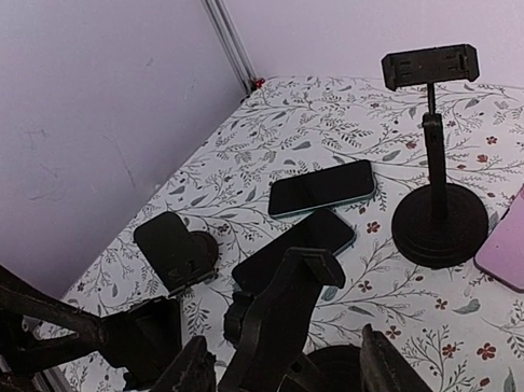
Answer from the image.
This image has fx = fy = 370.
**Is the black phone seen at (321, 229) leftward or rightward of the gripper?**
Right

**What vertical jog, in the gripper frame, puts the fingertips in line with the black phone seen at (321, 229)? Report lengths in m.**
Down: 0.172 m

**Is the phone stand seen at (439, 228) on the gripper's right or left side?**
Right

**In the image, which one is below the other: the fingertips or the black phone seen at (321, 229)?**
The fingertips

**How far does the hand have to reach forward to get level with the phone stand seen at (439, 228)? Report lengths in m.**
~0.238 m

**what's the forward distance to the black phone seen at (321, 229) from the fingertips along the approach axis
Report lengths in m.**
~0.298 m

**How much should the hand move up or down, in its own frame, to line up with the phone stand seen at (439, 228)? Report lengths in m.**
Down: 0.133 m

